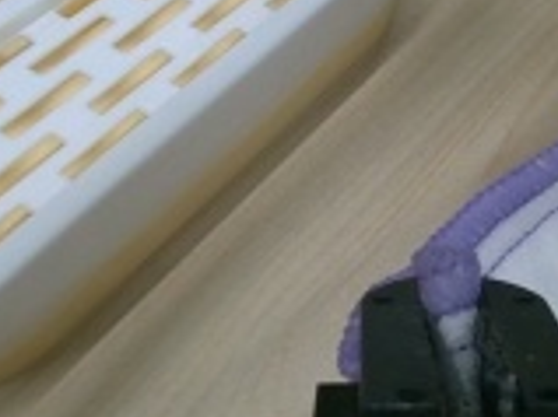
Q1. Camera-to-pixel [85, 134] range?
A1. 16.6 centimetres.

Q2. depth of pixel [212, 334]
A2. 15.0 centimetres.

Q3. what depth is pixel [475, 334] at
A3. 10.0 centimetres.

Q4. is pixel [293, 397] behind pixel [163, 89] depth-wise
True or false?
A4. False.

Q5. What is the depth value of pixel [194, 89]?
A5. 15.4 centimetres.

